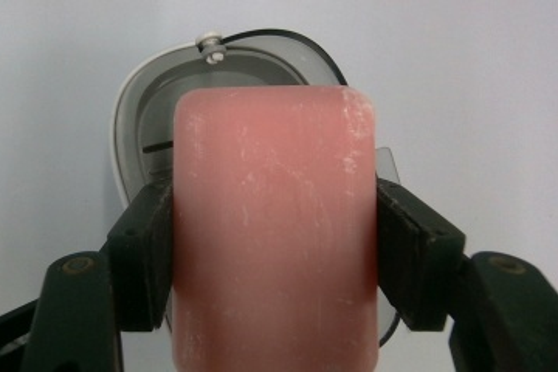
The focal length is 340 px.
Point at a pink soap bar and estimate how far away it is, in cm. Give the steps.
Position in the image: (273, 177)
Edges: (174, 229), (375, 229)
Apparent size = 375 - 174 = 201 px
True size: about 4.7 cm
Depth = focal length * true size / apparent size = 340 * 4.7 / 201 = 8.0 cm
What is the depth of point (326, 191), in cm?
7.4
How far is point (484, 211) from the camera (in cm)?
18.8
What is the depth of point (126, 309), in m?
0.068
